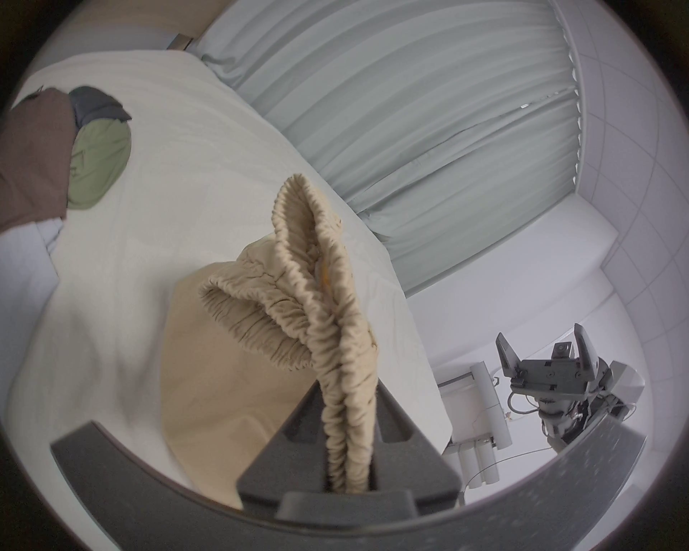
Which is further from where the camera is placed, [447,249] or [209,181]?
[447,249]

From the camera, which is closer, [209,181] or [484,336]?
[209,181]

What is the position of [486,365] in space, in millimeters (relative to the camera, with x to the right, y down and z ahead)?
(1663, 1043, 1716)

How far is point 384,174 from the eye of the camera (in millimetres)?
1147

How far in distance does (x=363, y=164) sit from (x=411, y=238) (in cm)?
75.7

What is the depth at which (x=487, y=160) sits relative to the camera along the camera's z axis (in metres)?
1.025

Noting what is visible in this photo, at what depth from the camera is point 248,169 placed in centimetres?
40.8

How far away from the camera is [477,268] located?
1791 mm

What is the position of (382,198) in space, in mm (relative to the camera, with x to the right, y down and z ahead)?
(266, -547, 1237)

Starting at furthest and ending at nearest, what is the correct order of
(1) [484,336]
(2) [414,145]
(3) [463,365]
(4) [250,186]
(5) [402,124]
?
(3) [463,365]
(1) [484,336]
(2) [414,145]
(5) [402,124]
(4) [250,186]

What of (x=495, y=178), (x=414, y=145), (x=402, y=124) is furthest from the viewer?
(x=495, y=178)

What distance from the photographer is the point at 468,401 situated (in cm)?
171.0

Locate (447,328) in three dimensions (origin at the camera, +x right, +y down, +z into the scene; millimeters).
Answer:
(1089, 557, 1781)

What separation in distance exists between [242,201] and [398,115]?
1.054 meters

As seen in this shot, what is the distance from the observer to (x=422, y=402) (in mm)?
583

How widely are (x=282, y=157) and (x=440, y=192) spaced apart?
3.735ft

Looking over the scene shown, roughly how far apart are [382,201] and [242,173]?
1134 mm

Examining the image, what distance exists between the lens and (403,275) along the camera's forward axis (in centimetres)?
190.2

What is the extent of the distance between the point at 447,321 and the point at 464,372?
756mm

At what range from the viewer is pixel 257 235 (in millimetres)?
331

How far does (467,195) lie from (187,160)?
1.688 metres

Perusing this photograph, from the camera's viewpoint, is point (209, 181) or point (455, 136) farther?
point (455, 136)

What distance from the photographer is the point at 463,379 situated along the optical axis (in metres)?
1.798
